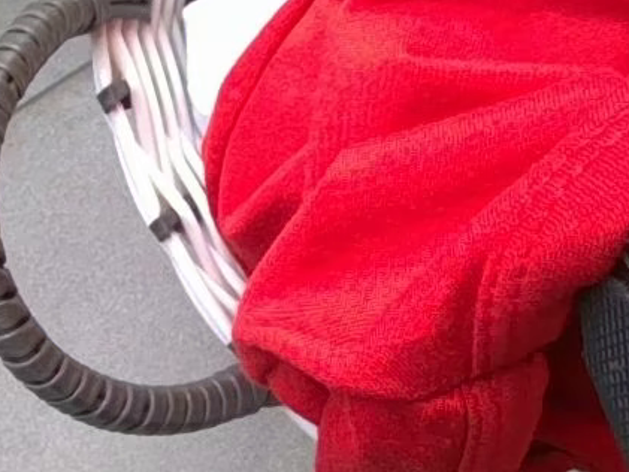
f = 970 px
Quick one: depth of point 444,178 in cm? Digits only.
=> 14.7
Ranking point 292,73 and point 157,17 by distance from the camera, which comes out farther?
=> point 157,17
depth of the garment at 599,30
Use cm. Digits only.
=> 17.1
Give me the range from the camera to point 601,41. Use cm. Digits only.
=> 17.0
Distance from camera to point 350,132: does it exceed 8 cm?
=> yes
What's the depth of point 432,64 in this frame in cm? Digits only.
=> 16.1
